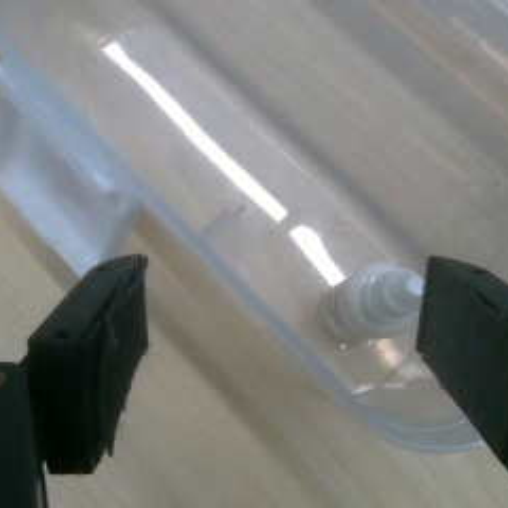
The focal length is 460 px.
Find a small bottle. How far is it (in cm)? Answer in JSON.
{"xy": [371, 305], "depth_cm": 21.0}
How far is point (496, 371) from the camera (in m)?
0.077
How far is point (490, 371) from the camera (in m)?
0.079
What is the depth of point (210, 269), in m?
0.238
